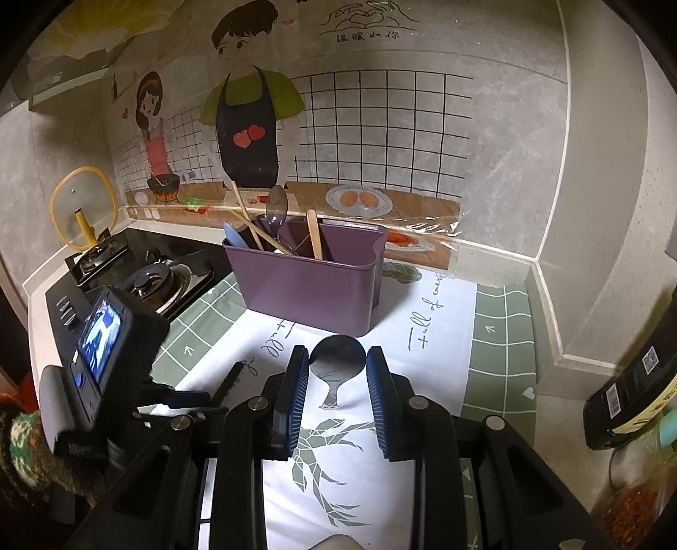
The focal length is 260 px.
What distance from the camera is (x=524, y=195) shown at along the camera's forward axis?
0.945 feet

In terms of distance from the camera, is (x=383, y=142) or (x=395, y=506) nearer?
(x=395, y=506)

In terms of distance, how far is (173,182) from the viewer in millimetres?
589

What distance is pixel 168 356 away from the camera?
278mm

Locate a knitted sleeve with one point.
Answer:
[21, 448]

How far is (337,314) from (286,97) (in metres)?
0.364

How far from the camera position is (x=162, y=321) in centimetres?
12.4

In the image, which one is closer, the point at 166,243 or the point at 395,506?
the point at 395,506

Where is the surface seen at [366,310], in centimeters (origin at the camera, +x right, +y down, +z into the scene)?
(3.2, 2.5, 28.4)

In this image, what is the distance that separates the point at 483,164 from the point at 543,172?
9.5cm

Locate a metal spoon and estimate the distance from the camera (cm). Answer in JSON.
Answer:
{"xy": [337, 355], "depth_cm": 14.8}

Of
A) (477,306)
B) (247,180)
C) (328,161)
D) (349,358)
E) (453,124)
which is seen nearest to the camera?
(349,358)

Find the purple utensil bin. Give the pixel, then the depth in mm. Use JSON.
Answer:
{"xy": [308, 287], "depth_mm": 282}

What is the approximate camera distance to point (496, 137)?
10.30 inches

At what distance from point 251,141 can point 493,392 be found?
552mm

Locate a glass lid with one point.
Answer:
(82,207)

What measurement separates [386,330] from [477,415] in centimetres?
15.2

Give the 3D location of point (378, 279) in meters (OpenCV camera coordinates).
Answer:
(0.047, -0.009, 0.298)

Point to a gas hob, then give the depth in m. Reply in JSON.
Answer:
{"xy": [156, 284], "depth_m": 0.358}

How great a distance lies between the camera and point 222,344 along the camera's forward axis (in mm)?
307

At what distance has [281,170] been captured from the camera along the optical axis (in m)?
0.441

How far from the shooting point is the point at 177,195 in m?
0.612
